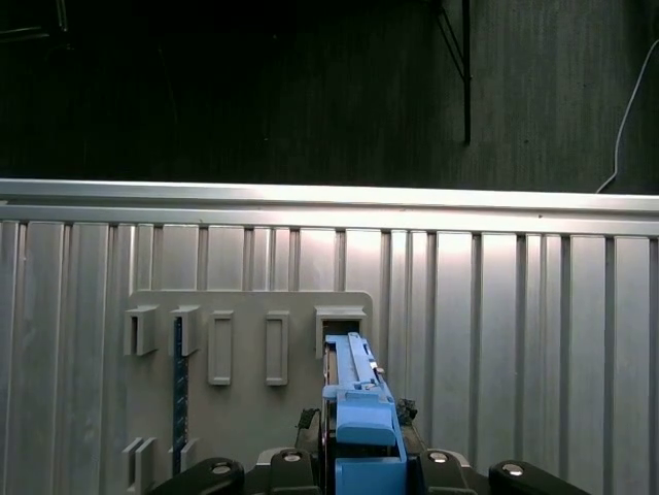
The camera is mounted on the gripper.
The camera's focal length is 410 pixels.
From the look of it, the blue bracket at (x=359, y=417) is 13 centimeters from the camera.
Between point (x=248, y=409) and point (x=367, y=177), the one that comes first in depth is point (x=248, y=409).
Point (x=293, y=42) appears at a camera distance of 114 centimeters.
The estimated depth of point (x=148, y=415) from the camera is 34 centimeters.
From the look of it, point (x=493, y=125) is 113 centimeters from the camera.
